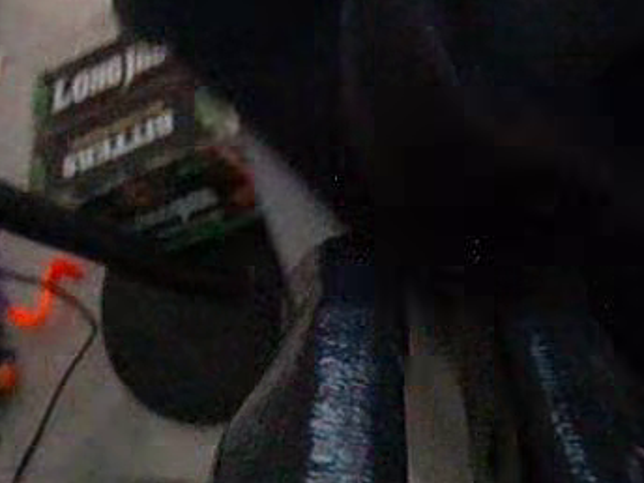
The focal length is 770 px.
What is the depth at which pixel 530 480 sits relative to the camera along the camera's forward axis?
0.194 ft

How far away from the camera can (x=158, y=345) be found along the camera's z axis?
823mm

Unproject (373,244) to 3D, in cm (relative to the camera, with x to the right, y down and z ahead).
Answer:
(0.5, 0.0, 7.6)

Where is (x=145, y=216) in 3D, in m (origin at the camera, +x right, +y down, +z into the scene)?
(-0.175, -0.025, 0.774)

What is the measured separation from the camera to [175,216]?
2.564 ft

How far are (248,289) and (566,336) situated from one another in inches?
29.21

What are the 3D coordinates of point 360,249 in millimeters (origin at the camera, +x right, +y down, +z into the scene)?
(4, 1, 76)

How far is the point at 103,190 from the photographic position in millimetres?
736

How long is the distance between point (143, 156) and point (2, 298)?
32.9cm

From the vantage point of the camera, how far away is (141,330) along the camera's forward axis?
0.835m

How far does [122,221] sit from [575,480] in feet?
2.462

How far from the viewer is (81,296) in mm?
894

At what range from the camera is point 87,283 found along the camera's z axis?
894 millimetres

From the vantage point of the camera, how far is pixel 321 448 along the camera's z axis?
2.32 inches

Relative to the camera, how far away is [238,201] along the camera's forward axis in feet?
2.548
